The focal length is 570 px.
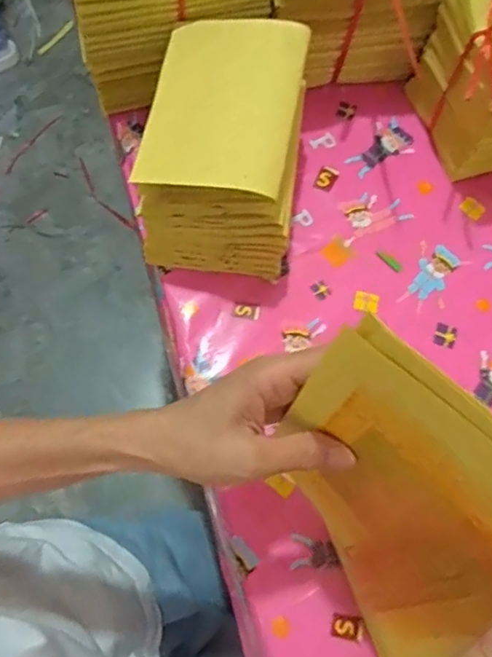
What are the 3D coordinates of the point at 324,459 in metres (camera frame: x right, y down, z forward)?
(0.042, 0.070, 0.310)

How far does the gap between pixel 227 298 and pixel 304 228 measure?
10.2 cm

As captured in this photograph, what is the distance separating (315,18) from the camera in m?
0.486

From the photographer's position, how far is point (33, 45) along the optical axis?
1.442m

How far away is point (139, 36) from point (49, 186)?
96.0cm

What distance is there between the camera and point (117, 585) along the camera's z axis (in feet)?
1.768

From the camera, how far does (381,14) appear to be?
0.497 m

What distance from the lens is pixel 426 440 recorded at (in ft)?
0.818

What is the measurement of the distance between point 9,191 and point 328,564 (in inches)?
47.30

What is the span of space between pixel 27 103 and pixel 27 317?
563 mm

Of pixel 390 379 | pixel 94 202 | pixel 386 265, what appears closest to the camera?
pixel 390 379

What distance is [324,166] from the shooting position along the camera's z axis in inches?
21.44

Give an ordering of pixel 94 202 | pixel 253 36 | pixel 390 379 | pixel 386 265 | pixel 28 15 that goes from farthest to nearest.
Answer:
pixel 28 15 → pixel 94 202 → pixel 386 265 → pixel 253 36 → pixel 390 379

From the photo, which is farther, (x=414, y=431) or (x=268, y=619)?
(x=268, y=619)

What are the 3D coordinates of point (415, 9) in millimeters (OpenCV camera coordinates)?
(148, -279, 498)

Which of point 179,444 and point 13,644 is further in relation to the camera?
point 13,644

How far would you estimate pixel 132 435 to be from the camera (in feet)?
1.035

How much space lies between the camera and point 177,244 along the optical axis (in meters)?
0.477

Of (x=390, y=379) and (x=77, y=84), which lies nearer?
(x=390, y=379)

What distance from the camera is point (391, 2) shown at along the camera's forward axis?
48.1 cm

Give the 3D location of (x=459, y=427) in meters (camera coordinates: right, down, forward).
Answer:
(0.083, 0.038, 0.225)

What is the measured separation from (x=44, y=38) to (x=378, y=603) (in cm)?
156.5

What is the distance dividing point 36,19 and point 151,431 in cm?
155.1
